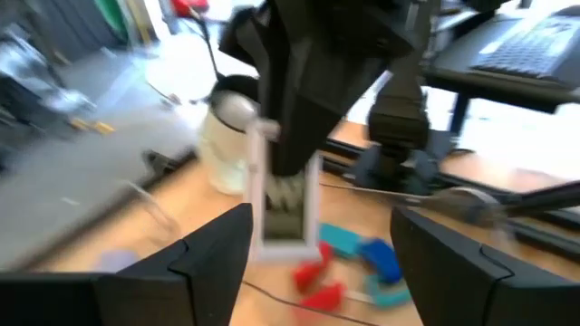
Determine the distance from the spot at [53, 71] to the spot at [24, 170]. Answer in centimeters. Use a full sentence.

The direct distance between the spot at [53, 71] and the spot at [24, 170] works out to 128cm.

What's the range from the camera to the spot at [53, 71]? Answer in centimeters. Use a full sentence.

In camera coordinates, the spot at [53, 71] has a depth of 295cm.

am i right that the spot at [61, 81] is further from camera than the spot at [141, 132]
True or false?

True

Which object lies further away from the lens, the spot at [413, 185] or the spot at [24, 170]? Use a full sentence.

Of the spot at [413, 185] and the spot at [24, 170], the one farther from the camera is the spot at [24, 170].

